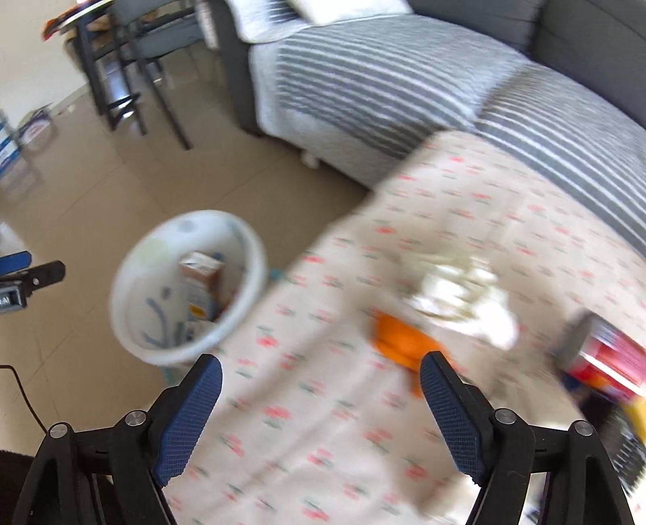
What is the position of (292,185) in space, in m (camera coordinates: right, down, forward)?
(-0.082, -0.230, 0.767)

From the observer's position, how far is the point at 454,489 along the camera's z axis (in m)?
0.153

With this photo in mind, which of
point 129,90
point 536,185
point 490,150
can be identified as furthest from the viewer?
point 129,90

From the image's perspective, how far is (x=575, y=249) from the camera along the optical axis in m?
0.246

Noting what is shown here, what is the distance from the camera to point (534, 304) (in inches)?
8.72

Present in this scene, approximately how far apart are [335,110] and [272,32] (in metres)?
0.271

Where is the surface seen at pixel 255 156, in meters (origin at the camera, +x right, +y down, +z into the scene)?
(-0.209, -0.355, 0.848)

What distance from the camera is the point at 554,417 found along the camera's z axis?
0.139m

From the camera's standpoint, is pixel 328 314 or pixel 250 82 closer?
pixel 328 314

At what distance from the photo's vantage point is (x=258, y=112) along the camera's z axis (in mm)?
704

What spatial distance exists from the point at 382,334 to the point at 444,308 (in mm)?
47

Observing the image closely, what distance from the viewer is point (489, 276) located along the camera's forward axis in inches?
7.57

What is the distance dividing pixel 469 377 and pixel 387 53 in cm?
51.3

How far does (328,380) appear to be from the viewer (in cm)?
20.4

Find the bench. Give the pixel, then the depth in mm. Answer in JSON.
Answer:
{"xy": [343, 403], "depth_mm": 194}

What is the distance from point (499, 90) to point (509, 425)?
55.3 cm

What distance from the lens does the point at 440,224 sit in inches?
10.81

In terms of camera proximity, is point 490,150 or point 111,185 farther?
point 111,185
